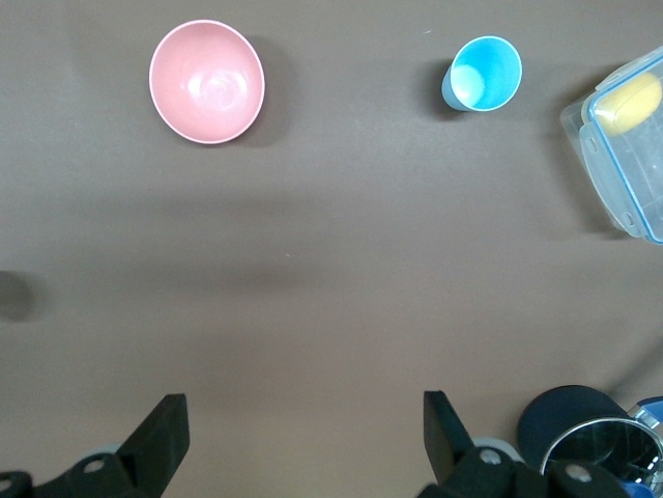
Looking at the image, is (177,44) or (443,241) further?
(443,241)

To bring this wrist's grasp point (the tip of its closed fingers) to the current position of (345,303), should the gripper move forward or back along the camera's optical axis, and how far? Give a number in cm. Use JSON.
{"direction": "forward", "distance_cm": 40.7}

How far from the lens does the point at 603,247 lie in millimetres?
546

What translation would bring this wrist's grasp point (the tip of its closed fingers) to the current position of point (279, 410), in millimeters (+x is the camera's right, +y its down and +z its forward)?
(-73, 184, 447)

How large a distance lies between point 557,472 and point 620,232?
56.3cm

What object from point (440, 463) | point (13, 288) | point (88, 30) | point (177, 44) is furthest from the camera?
point (13, 288)

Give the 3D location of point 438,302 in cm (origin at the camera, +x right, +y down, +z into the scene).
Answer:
(14.8, 7.3, 56.7)

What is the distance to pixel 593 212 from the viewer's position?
0.535 metres

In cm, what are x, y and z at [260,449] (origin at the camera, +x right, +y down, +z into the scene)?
(-11.5, 31.3, 62.7)

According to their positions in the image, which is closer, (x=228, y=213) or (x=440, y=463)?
(x=440, y=463)

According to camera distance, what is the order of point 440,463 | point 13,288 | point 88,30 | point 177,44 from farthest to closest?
point 13,288
point 88,30
point 177,44
point 440,463

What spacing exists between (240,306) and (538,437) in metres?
0.456

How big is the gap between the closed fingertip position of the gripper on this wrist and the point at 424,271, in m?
0.418

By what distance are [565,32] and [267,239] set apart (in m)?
0.456

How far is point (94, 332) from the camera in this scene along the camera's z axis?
0.589 m

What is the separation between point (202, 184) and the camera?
53.8cm

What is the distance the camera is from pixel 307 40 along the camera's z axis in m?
0.496

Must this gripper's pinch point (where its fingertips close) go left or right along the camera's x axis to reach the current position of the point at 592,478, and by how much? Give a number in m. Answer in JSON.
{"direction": "right", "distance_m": 0.071}

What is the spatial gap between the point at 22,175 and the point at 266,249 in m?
0.346

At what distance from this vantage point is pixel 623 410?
544mm

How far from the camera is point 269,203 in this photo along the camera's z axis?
1.778 feet

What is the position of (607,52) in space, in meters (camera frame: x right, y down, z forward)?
(0.339, -0.245, 0.491)

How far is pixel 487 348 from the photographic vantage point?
0.582 meters

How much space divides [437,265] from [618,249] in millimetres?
249

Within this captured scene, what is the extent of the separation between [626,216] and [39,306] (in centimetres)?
79.9

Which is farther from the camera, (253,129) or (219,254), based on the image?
(219,254)

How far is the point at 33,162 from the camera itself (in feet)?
1.756
